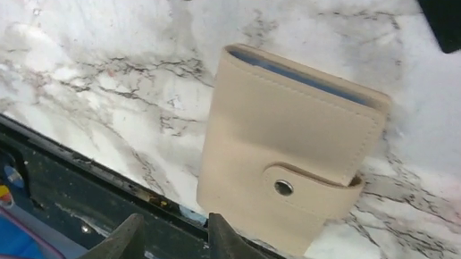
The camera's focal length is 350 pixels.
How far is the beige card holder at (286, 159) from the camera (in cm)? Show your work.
Physical span: about 8.3 cm
Edges: (206, 129), (364, 183)
Apparent span = sqrt((364 - 206)^2 + (183 - 129)^2) = 167 px
Distance = focal length * physical span / apparent span = 350 * 8.3 / 167 = 17.4 cm
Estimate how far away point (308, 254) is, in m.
0.225
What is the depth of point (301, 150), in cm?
16.8
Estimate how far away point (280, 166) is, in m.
0.178
